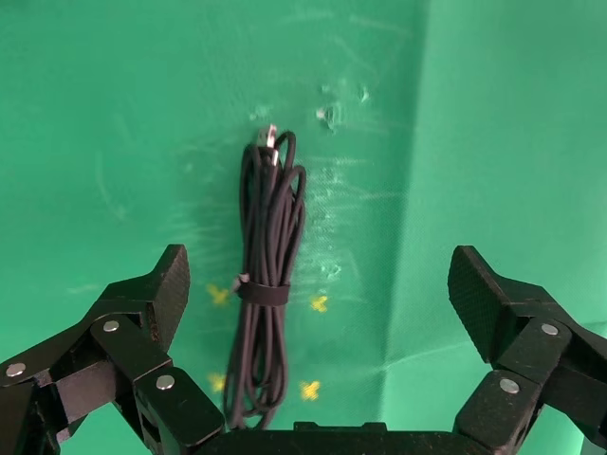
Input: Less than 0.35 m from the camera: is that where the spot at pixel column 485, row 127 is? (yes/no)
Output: yes
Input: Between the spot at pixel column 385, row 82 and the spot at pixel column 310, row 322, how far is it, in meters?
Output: Looks like 0.151 m.
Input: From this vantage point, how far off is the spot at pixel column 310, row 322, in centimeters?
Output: That's 26.2 cm.
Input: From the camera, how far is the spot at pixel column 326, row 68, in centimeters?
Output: 23.1 cm.
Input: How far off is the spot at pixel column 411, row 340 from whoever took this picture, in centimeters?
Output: Roughly 27.5 cm.
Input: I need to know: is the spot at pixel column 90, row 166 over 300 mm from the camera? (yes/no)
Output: no
